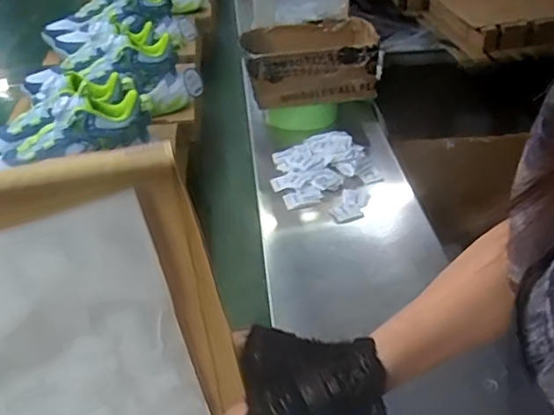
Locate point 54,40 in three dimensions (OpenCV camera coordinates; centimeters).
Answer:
(-44.3, -33.4, 113.8)

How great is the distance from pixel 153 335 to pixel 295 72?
0.700m

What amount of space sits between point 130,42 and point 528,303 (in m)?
0.727

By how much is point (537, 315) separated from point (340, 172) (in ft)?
2.016

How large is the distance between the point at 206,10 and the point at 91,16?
327 millimetres

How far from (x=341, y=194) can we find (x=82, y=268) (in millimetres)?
569

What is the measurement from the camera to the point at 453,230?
1271 millimetres

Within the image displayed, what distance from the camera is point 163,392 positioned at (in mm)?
387

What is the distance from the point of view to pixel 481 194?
4.168 feet

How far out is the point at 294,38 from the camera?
1087 mm

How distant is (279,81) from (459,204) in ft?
1.769

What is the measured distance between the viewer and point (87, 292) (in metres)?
0.334

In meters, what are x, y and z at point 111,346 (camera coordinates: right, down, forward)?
(-0.104, 0.088, 0.359)

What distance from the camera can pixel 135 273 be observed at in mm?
344

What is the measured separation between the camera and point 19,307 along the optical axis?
0.323 metres

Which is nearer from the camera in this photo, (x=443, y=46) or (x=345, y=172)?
(x=345, y=172)

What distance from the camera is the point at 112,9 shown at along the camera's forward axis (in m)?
1.112

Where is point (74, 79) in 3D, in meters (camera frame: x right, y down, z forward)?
(-0.268, -0.169, 0.754)

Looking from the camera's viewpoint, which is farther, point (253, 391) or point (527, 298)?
point (253, 391)

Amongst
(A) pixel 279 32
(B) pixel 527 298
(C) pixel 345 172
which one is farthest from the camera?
(A) pixel 279 32

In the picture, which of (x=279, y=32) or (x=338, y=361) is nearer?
(x=338, y=361)

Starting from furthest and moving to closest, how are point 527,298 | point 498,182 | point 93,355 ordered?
point 498,182 > point 93,355 > point 527,298

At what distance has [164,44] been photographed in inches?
35.67
